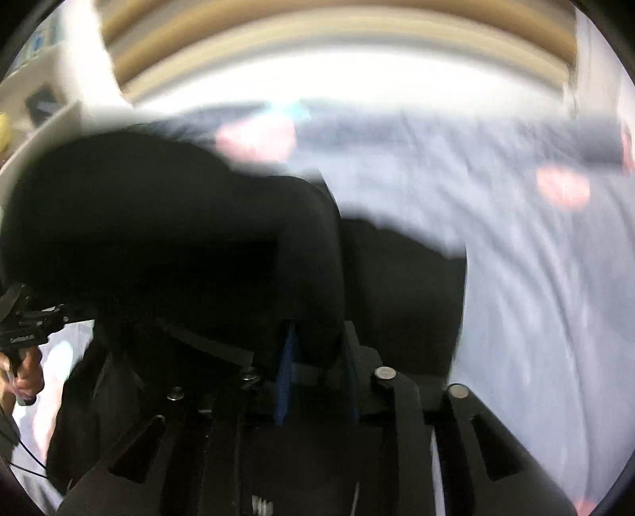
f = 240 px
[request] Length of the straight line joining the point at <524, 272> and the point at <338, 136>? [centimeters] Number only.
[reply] 40.5
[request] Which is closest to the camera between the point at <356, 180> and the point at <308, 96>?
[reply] point at <356, 180>
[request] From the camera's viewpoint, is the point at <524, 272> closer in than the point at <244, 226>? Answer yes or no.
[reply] No.
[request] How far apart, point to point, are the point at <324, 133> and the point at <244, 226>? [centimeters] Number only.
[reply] 38.2
